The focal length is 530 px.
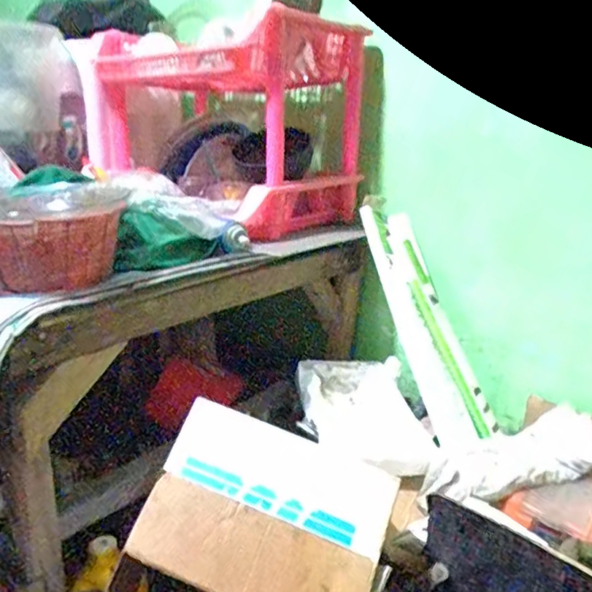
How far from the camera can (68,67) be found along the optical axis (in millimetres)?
1029

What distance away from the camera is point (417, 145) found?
1.008m

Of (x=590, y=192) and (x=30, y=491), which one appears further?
(x=590, y=192)

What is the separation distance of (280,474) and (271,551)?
0.086 m

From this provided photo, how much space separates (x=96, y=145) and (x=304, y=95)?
0.435 metres

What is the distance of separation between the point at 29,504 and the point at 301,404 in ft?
1.502

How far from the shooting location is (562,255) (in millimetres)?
901

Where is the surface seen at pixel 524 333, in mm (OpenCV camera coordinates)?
(404, 67, 954)

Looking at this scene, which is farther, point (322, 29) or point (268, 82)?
point (322, 29)

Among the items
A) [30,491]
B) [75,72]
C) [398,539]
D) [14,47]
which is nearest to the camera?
[30,491]

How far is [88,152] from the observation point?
3.478 feet

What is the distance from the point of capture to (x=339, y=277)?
1028mm

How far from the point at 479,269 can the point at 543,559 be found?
0.491 m

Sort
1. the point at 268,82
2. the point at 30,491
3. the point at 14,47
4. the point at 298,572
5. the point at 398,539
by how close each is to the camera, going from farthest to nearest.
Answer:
the point at 14,47, the point at 268,82, the point at 398,539, the point at 30,491, the point at 298,572

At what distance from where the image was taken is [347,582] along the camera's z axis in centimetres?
58.6

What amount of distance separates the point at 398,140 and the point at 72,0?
2.110 ft

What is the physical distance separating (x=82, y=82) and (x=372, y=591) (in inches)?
38.83

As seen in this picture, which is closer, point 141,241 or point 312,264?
point 141,241

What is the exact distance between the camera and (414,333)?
94.0 centimetres

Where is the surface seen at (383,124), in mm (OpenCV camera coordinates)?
(165, -324, 1009)

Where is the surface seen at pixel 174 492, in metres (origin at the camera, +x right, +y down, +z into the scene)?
(-0.140, 0.225, 0.613)

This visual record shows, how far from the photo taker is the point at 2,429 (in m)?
0.579

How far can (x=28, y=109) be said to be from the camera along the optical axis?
102.8 centimetres
